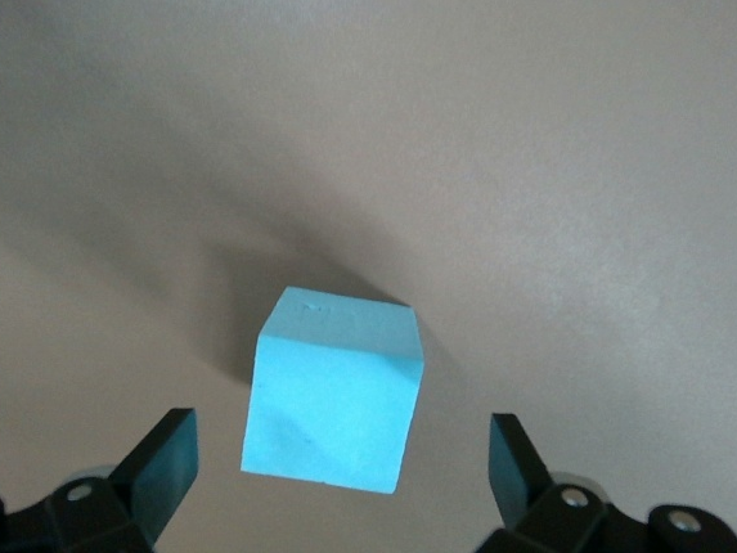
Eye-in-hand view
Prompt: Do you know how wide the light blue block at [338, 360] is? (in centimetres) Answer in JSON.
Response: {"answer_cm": 6}

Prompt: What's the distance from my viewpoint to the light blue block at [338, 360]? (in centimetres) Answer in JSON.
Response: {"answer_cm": 18}

